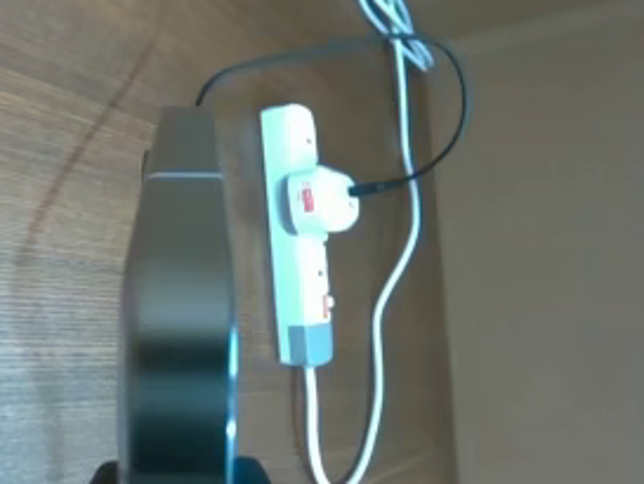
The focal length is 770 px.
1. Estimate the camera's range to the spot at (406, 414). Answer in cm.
82.8
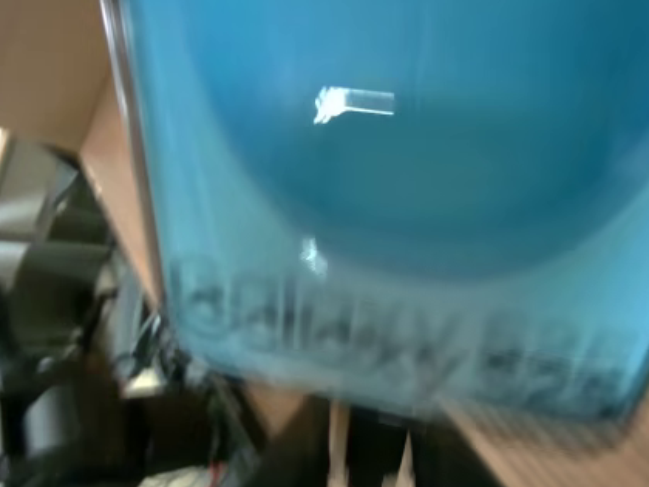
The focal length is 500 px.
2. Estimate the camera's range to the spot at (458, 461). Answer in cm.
6.5
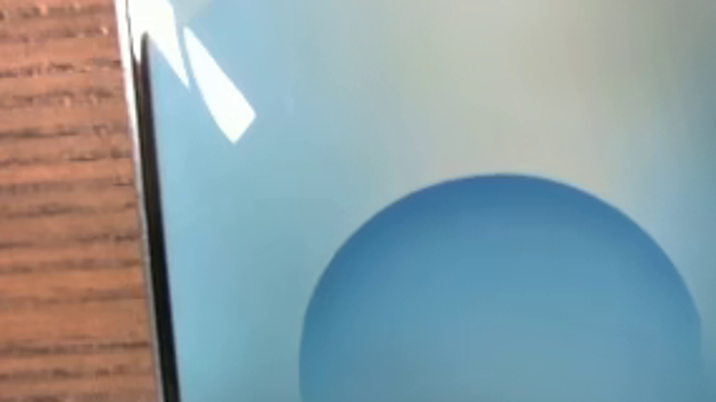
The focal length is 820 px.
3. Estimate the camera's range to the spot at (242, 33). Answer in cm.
7.8
